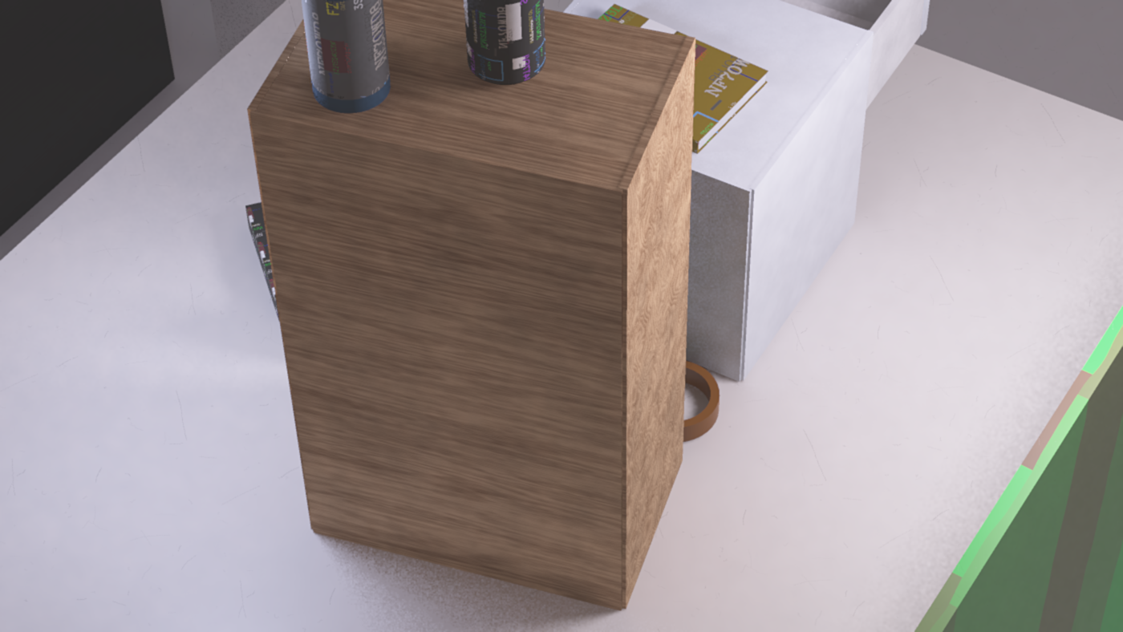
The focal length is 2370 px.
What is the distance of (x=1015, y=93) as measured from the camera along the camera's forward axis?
110.96 inches

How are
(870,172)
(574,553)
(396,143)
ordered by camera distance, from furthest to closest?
(870,172) > (574,553) > (396,143)

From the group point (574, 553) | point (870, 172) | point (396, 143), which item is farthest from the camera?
point (870, 172)

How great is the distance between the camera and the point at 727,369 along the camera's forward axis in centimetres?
250.5

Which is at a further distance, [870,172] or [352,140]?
[870,172]

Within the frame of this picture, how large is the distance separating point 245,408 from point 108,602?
0.901ft

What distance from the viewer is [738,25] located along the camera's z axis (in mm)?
2479

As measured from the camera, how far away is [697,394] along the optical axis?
8.204 feet

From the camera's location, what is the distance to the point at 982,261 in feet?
8.619

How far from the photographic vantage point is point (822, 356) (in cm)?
253.4

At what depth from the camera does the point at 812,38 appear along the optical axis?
2463 mm

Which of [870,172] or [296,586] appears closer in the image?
[296,586]

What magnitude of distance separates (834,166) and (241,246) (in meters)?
0.671

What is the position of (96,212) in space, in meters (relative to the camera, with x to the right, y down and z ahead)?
(-0.530, -0.118, 2.706)

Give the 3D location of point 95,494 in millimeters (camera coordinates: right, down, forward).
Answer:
(-475, 182, 2422)

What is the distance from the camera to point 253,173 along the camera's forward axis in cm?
274.6

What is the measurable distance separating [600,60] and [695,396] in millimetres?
584

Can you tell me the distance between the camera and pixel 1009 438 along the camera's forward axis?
2.451 meters

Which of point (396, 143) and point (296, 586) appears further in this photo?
point (296, 586)

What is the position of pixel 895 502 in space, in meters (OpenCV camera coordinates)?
(0.338, 0.188, 2.396)

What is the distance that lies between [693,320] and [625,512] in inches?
13.43

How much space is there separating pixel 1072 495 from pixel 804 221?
1.388 feet

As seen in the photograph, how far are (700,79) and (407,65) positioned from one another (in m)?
0.473
